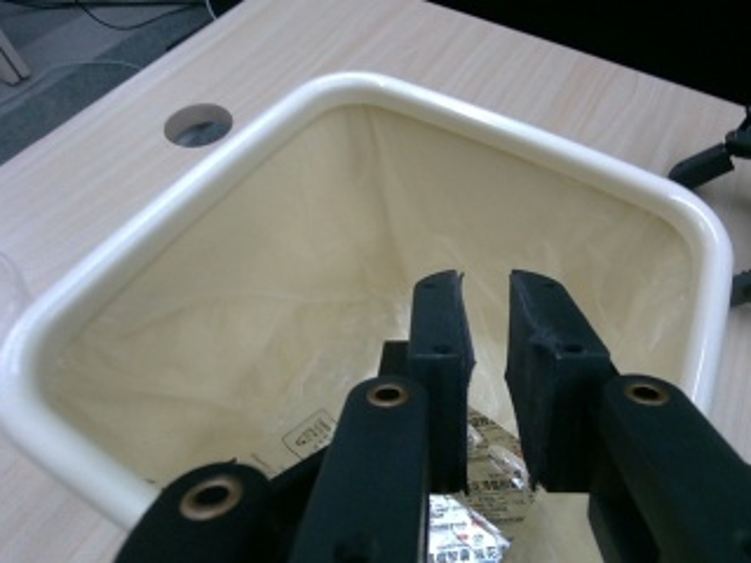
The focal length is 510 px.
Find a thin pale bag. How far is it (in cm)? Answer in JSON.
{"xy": [301, 270], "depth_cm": 21.8}
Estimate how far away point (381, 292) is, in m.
0.281
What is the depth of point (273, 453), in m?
0.241
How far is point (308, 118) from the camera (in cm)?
18.2
